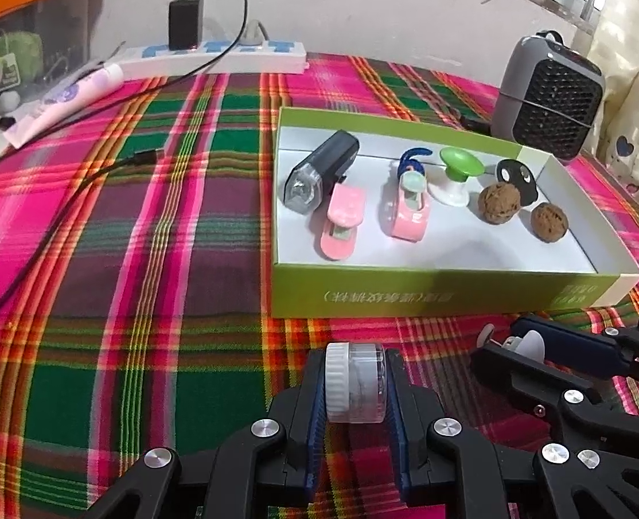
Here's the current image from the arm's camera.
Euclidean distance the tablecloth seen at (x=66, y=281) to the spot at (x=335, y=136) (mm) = 179
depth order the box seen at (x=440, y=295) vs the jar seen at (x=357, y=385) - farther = box
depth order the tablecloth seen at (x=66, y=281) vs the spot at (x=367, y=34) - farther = spot at (x=367, y=34)
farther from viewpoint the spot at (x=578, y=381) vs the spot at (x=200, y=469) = spot at (x=578, y=381)
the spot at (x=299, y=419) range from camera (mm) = 81
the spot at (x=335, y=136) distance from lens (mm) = 215
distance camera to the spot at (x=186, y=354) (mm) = 137
